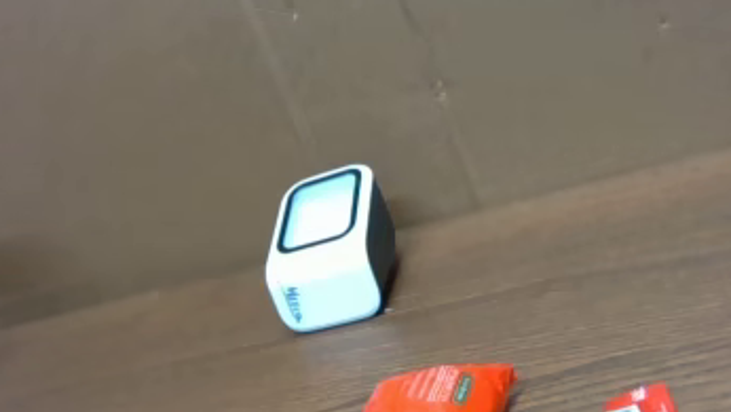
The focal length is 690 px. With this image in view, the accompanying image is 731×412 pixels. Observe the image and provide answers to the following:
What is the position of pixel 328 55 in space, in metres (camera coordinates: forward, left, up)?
(0.628, 0.031, 0.133)

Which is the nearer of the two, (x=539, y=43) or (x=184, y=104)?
(x=539, y=43)

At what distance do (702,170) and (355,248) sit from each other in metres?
0.29

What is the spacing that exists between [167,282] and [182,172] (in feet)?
0.51

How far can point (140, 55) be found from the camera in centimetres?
69.0

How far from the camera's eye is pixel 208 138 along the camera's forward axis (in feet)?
2.33

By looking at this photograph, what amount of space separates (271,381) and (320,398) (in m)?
0.06

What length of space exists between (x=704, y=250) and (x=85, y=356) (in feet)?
1.94

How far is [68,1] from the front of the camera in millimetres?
687

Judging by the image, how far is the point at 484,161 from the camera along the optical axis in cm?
62.5

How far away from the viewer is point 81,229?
824mm

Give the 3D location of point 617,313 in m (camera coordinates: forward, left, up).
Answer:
(0.414, -0.158, -0.067)

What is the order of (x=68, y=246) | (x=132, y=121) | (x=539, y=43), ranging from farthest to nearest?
(x=68, y=246)
(x=132, y=121)
(x=539, y=43)

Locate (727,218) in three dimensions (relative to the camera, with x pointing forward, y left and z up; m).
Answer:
(0.460, -0.254, -0.009)

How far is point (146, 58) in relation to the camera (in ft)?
2.26

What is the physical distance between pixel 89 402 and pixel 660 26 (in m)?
0.57

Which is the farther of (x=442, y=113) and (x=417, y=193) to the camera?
(x=417, y=193)

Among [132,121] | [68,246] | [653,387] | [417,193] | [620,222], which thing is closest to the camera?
[653,387]

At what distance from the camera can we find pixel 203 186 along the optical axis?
74.0cm

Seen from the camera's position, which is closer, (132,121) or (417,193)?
(417,193)

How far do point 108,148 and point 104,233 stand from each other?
11.4cm

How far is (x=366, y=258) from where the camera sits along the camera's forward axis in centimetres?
52.5

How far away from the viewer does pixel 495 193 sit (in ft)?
2.09
